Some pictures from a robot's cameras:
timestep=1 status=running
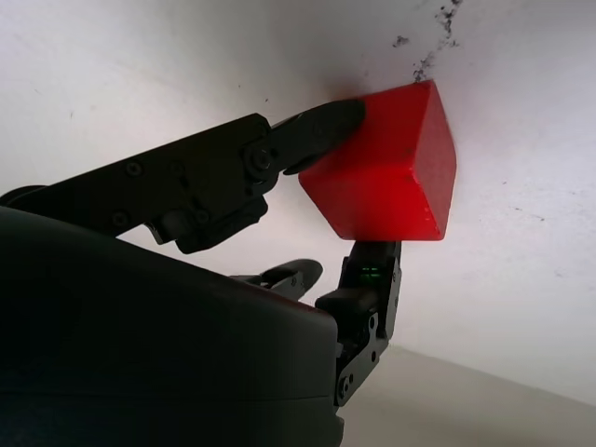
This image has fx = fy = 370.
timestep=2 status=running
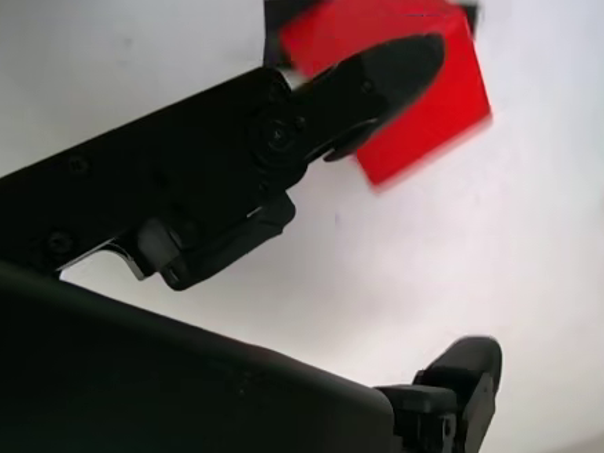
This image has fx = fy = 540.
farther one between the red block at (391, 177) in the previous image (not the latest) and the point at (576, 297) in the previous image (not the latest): The point at (576, 297) in the previous image (not the latest)
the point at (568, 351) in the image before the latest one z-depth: 415 mm
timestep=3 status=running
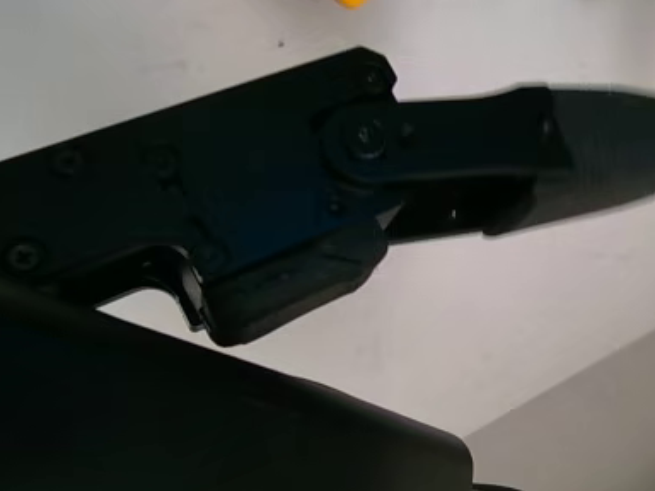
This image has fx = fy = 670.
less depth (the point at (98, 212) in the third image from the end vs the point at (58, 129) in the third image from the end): The point at (98, 212) in the third image from the end
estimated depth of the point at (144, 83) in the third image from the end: 196 mm
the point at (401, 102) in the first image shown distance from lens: 141 mm
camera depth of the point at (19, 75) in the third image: 290 mm
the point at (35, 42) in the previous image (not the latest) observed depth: 173 mm
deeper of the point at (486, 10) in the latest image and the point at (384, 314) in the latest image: The point at (384, 314) in the latest image
